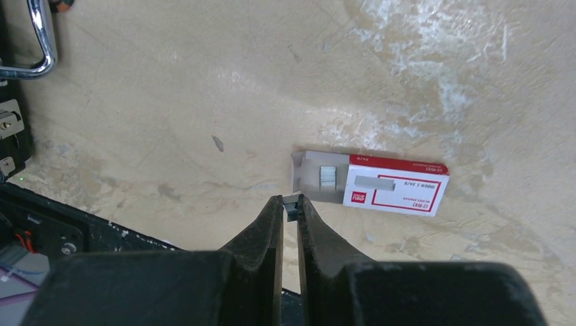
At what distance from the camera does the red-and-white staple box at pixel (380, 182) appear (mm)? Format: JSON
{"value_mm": 208}
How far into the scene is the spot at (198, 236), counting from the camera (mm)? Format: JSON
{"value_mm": 292}
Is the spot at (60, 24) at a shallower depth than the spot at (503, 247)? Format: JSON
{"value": true}
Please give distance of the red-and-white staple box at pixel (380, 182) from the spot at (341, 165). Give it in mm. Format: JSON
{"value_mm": 30}
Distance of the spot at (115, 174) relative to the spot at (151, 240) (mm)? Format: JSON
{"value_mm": 80}
